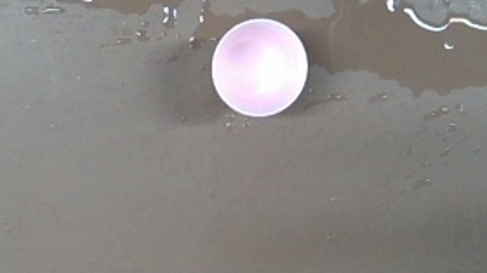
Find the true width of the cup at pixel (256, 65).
About 8.0 cm

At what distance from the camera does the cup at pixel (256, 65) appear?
About 56.2 cm

